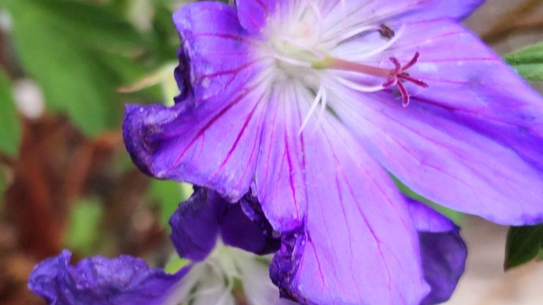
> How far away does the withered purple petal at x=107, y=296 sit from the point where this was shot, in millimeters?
109 mm
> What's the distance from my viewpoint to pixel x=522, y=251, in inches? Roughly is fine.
4 in
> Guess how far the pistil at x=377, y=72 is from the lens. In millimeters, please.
116 mm
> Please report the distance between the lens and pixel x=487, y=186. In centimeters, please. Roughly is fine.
11 cm
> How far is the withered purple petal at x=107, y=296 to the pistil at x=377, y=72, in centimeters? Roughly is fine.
3 cm
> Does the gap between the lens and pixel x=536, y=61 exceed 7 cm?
yes
